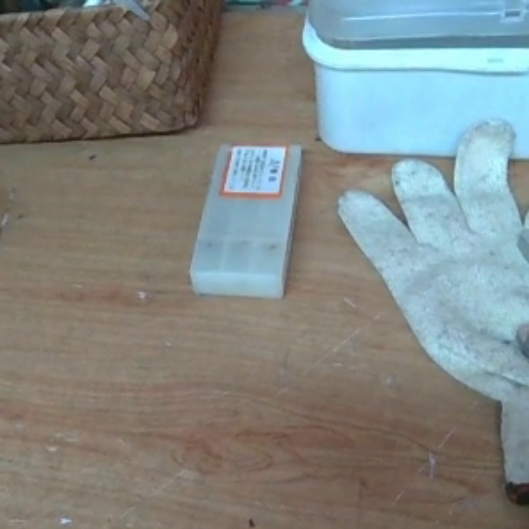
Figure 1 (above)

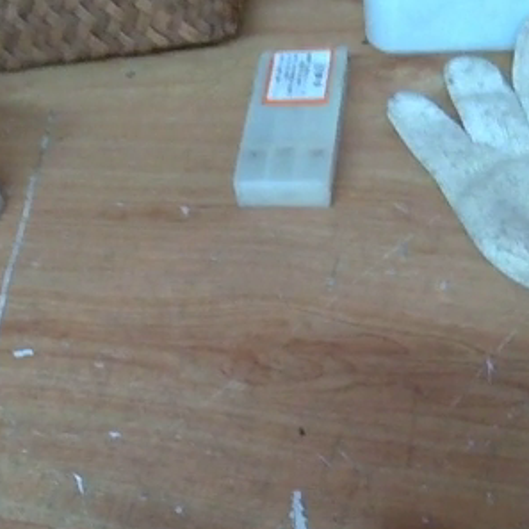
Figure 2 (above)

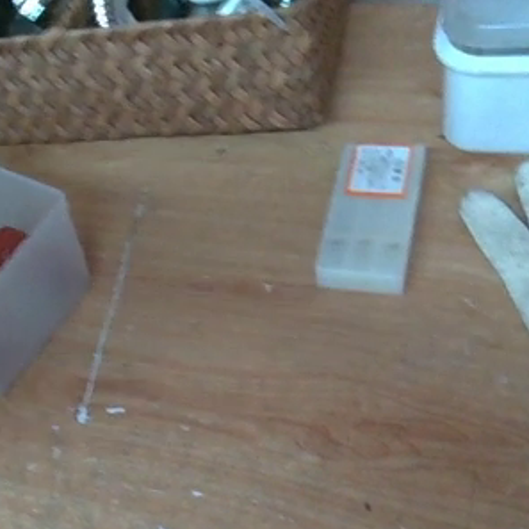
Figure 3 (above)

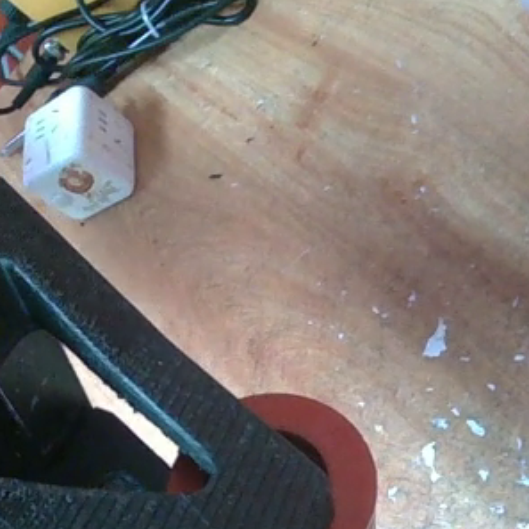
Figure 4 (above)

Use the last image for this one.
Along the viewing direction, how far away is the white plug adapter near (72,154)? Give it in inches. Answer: From the lens, the white plug adapter near (72,154) is about 16.8 inches away.
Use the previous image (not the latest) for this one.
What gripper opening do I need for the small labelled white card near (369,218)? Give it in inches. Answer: The small labelled white card near (369,218) is approximately 1.9 inches in width.
